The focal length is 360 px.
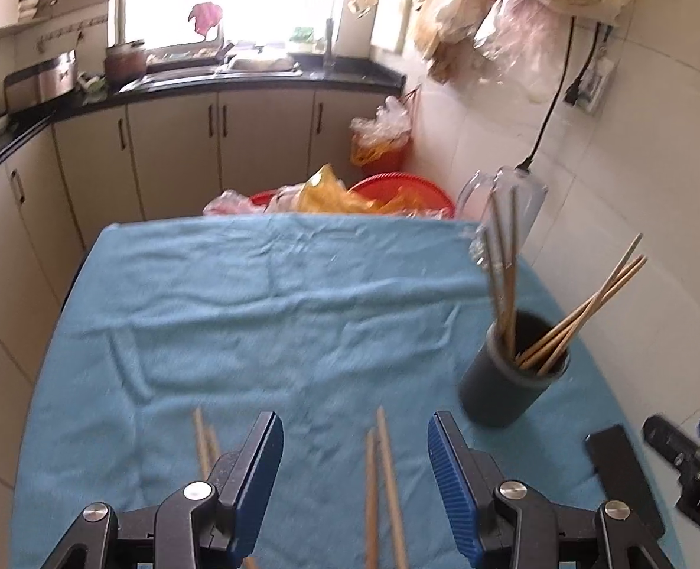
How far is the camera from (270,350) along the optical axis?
0.368m

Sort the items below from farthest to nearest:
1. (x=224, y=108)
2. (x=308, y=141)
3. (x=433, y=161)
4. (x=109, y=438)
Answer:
(x=308, y=141), (x=224, y=108), (x=433, y=161), (x=109, y=438)

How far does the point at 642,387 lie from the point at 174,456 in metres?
0.650

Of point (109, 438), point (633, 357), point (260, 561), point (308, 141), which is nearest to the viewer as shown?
point (260, 561)

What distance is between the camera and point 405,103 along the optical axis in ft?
4.216

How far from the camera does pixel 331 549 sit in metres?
0.226

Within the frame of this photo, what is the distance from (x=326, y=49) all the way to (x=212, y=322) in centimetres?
167.9

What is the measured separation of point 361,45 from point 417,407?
5.976 feet

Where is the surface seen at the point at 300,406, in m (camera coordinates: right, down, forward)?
(-0.046, 0.113, 0.325)

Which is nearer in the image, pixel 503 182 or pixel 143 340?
pixel 143 340

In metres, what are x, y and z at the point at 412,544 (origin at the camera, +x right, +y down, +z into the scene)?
(0.051, 0.208, 0.235)

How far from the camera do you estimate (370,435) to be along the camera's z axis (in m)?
0.309

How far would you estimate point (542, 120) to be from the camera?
63.0cm

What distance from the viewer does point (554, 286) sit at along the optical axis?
0.651 m

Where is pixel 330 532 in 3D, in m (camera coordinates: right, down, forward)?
(-0.016, 0.194, 0.238)

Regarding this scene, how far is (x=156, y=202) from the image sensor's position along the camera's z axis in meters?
1.392

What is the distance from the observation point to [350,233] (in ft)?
1.817

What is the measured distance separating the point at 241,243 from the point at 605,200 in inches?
23.73

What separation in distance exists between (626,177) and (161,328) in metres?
0.709

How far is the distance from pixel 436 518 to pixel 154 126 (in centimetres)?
148.6

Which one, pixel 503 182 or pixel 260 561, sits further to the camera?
pixel 503 182

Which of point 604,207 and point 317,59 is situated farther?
point 317,59

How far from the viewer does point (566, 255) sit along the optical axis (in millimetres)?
614
